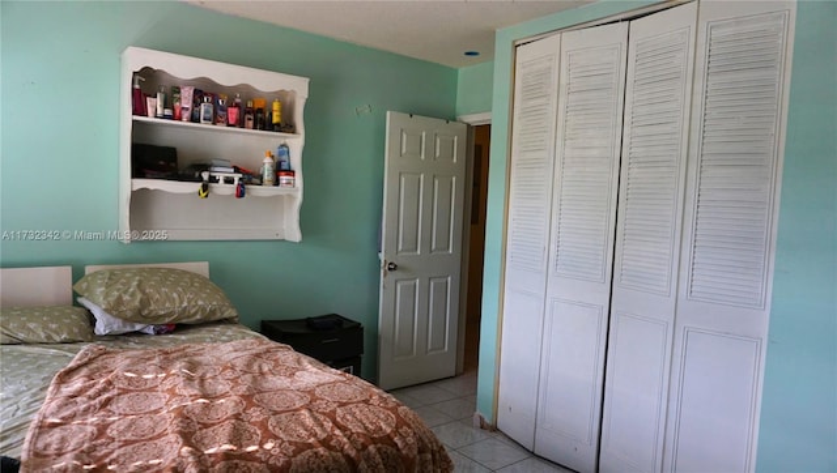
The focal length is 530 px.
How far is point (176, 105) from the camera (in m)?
2.885
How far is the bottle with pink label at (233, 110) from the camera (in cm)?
304.5
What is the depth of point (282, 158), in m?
3.346
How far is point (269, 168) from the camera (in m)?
3.234
